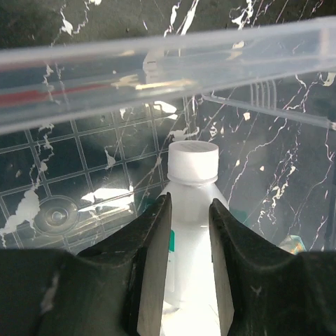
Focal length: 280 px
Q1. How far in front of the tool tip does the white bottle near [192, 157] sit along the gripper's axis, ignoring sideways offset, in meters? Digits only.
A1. 0.016

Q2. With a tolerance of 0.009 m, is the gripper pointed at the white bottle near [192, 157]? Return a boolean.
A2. False

